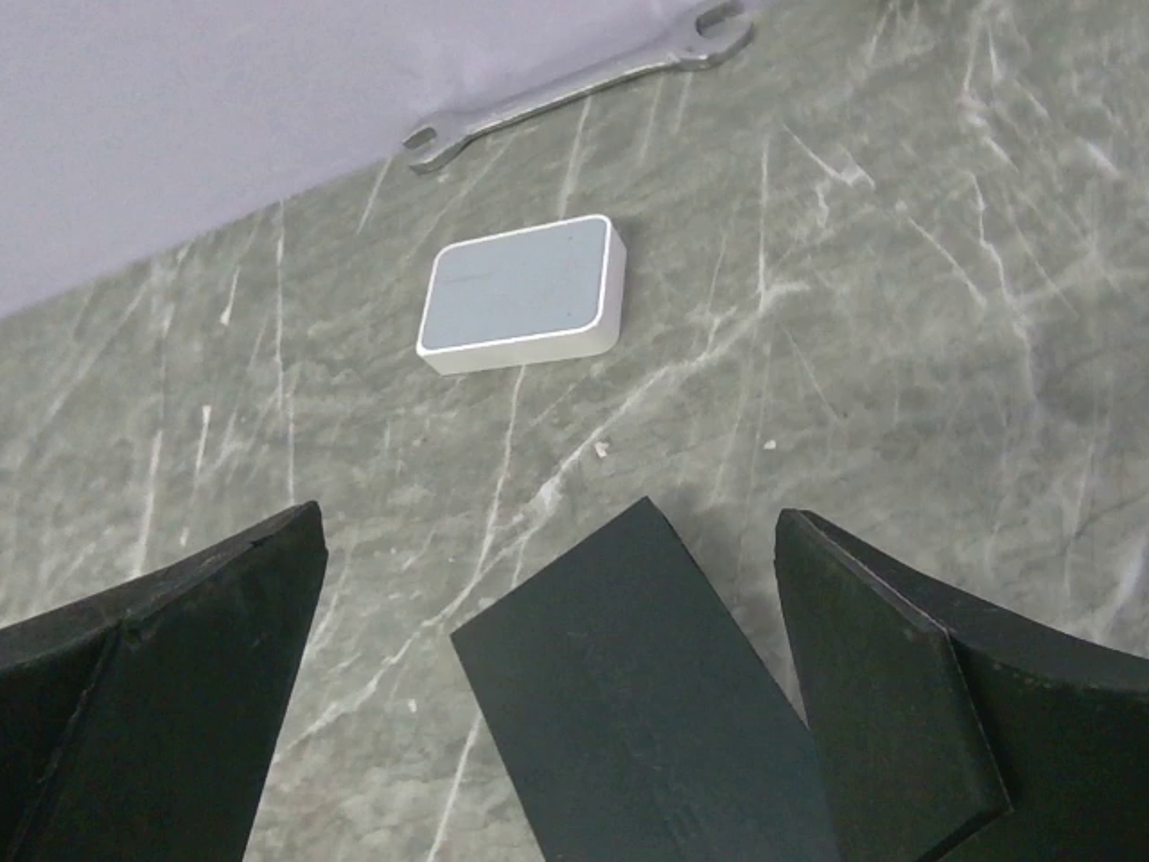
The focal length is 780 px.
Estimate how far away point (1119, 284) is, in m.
0.296
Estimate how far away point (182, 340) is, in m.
0.529
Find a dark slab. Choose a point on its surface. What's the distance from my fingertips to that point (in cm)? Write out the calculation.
Where the fingertips would meet: at (551, 525), depth ≈ 14.9 cm
Dark slab: at (643, 722), depth ≈ 27.3 cm
Forward = object depth - fingertip depth = 27.3 - 14.9 = 12.4 cm
Right of the fingertips ≈ 2.8 cm
Down from the fingertips ≈ 8.5 cm
Distance = sqrt(forward^2 + right^2 + down^2) = sqrt(12.4^2 + 2.8^2 + 8.5^2) = 15.3 cm
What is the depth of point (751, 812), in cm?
24.7
